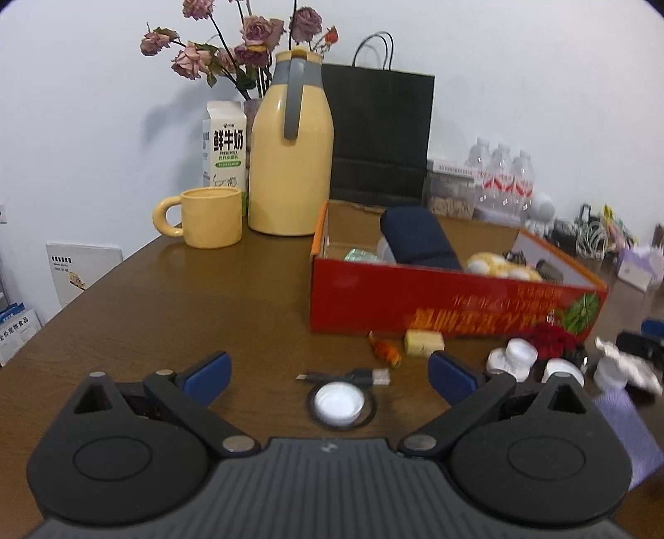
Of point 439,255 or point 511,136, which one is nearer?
point 439,255

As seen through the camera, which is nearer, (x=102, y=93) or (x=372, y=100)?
(x=372, y=100)

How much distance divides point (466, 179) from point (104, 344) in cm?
62.1

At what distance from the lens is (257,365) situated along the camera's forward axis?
22.0 centimetres

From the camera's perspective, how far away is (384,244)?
0.373 metres

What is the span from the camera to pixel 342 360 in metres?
0.235

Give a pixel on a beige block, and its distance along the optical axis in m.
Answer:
(423, 342), 0.241 m

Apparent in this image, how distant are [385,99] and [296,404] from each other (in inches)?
22.07

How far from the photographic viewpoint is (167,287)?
1.018 feet

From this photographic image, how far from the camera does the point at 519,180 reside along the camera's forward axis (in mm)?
627

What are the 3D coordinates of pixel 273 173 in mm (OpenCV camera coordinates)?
(-86, -159, 450)

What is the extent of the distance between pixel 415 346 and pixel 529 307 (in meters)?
0.119

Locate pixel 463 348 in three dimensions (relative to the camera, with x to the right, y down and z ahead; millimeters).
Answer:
(119, 64, 253)

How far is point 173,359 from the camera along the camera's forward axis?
0.213m

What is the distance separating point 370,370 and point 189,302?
0.621 ft

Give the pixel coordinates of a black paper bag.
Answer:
[378, 137]

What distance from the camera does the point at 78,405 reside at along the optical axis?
0.207 feet

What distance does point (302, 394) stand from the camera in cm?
19.9

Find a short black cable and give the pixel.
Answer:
(349,376)

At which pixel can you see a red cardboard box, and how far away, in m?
(415, 297), 0.241 m

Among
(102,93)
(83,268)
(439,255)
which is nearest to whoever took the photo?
(439,255)

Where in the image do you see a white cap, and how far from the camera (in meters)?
(338, 402), 0.181 meters

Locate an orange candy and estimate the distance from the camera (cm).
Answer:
(386, 350), 23.2 cm
